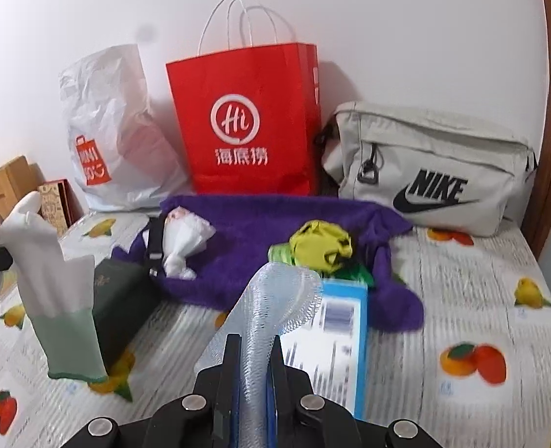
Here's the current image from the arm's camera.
Q1. The point at [317, 173] and the point at [470, 192]: which one is nearer to the camera?
A1. The point at [470, 192].

Q2. Camera distance of the point at [482, 159]?
A2. 38.2 cm.

Q3. Measure the straight-line distance from the point at [83, 82] to the point at [198, 142].
A3. 24.5 cm.

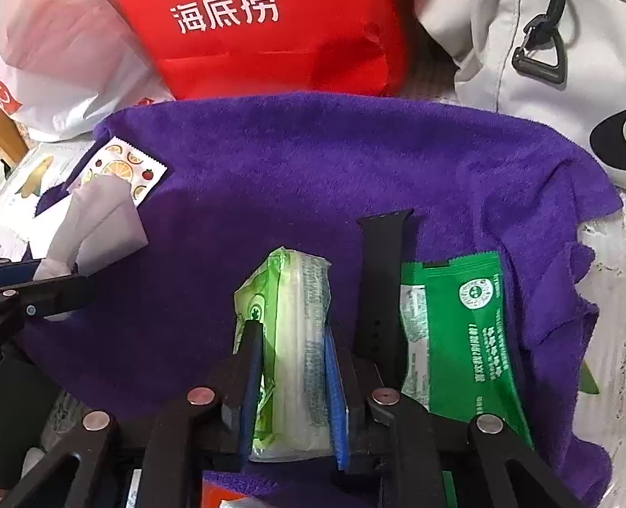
Q4. The point at [480, 99] and the point at [510, 70]: which one is nearer to the camera?
A4. The point at [510, 70].

Q5. Camera distance of the point at [362, 267]?
A5. 17.2 cm.

Q6. Measure the straight-line distance from the point at [405, 418] to the point at [55, 398].
A6. 22.0 cm.

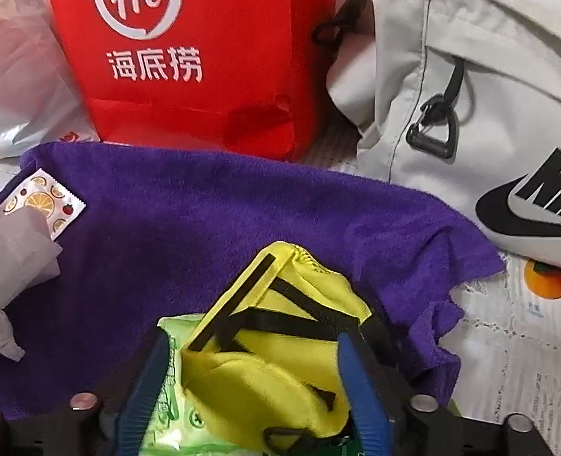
Q7. The point at [517, 359] and the point at [137, 17]: which one is nearer to the camera?
A7. The point at [517, 359].

Q8. Camera distance of the point at [153, 285]?
A8. 20.8 cm.

Q9. Measure the straight-line distance from the point at [137, 17] to the point at [517, 359].
A9. 35.3 cm.

